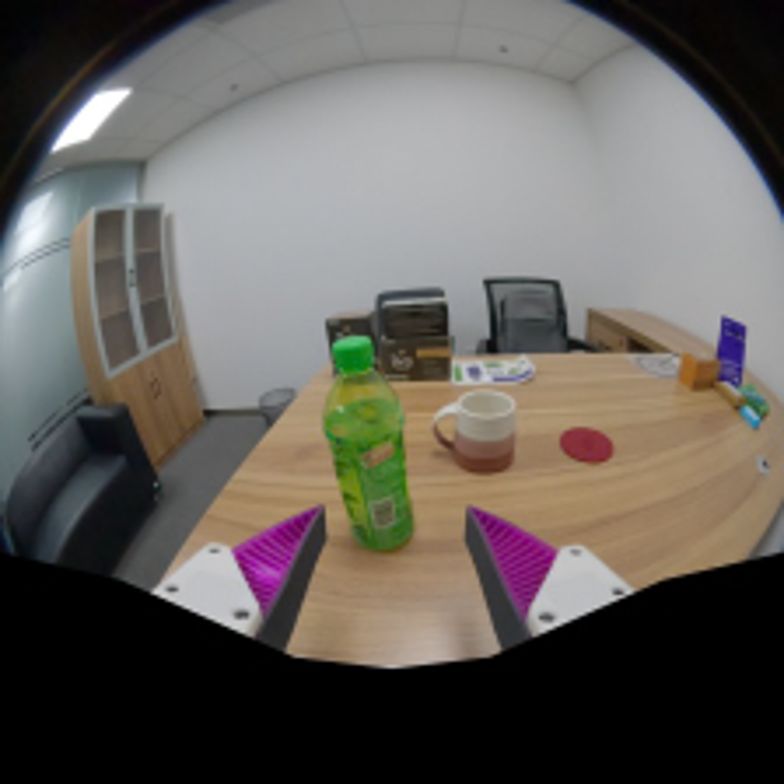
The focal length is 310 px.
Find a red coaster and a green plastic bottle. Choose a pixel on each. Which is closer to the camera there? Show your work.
Red coaster: pixel (589, 446), depth ≈ 36.2 cm
Green plastic bottle: pixel (369, 449), depth ≈ 21.2 cm
Compare the depths: 21.2 < 36.2
Closer: green plastic bottle
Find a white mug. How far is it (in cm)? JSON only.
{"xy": [477, 428], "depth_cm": 33.4}
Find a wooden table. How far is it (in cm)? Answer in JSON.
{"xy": [631, 491], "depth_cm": 26.7}
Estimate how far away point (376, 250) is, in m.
1.673
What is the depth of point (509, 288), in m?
1.361
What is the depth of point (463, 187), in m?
1.449
